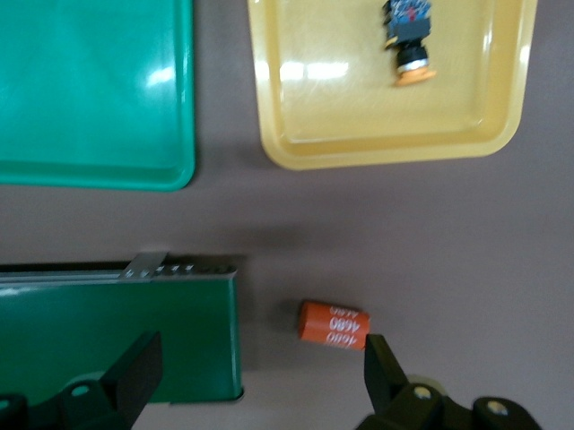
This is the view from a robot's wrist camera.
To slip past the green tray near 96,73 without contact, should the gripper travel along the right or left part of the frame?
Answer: right
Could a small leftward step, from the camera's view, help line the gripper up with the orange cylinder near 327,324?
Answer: no
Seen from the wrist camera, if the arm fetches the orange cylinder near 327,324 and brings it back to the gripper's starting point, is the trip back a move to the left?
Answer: yes
